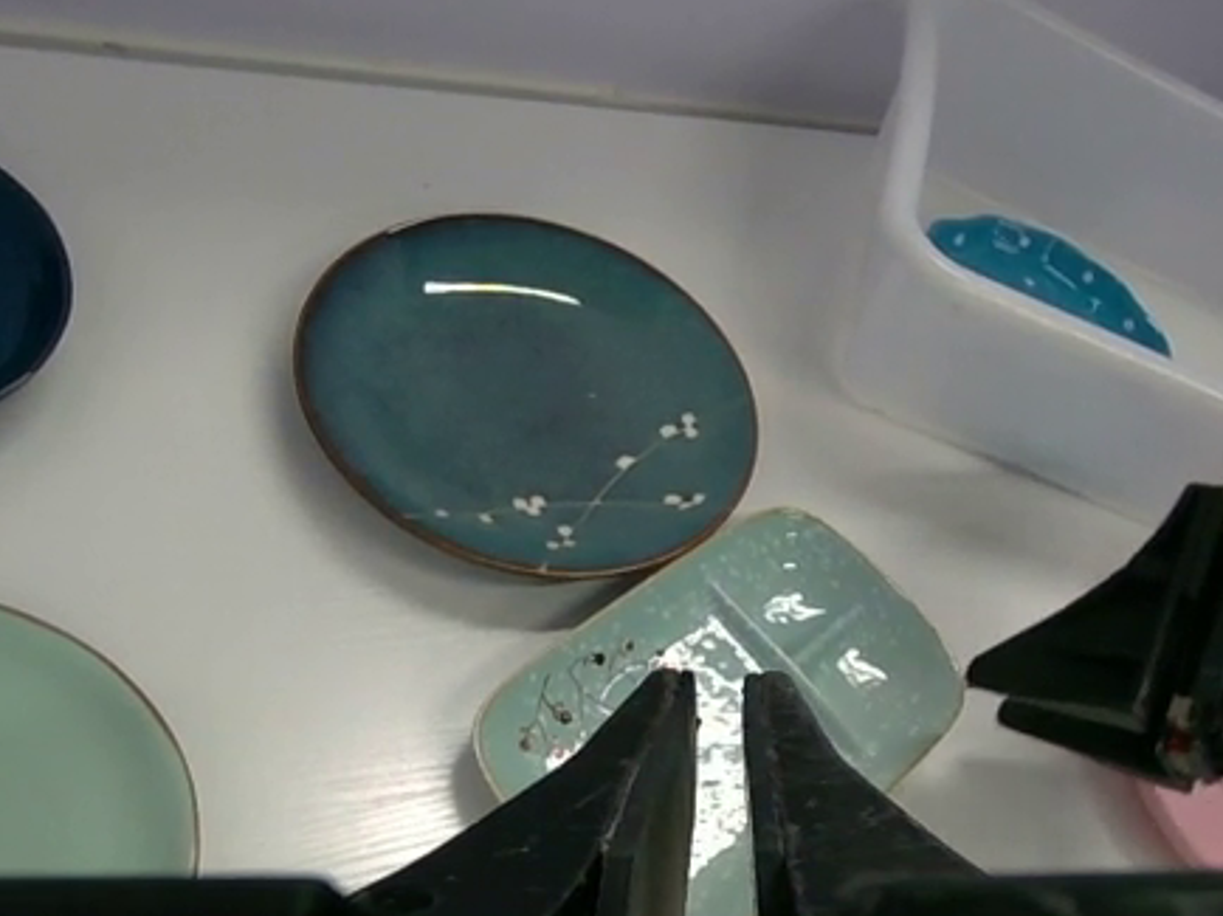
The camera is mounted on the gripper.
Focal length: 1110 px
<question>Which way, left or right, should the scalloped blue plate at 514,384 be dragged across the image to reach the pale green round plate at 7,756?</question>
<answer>Left.</answer>
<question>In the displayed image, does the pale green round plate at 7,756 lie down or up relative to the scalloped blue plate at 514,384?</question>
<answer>Down.</answer>
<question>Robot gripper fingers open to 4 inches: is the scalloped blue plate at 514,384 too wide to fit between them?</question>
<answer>Yes.</answer>
